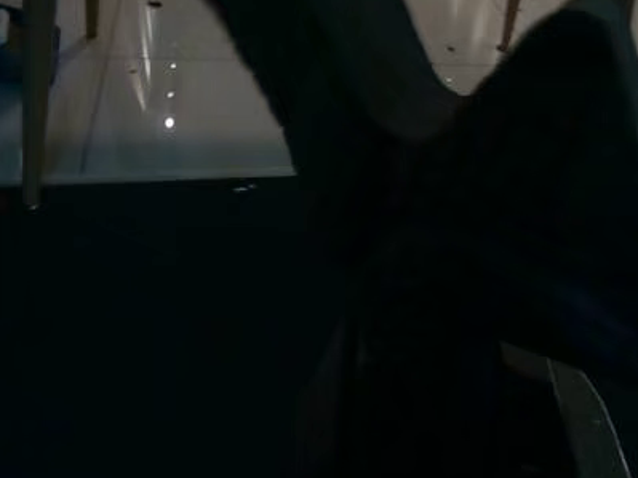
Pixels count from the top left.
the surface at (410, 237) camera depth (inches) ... 3
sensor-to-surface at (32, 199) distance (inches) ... 48
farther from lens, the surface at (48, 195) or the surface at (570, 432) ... surface at (48, 195)
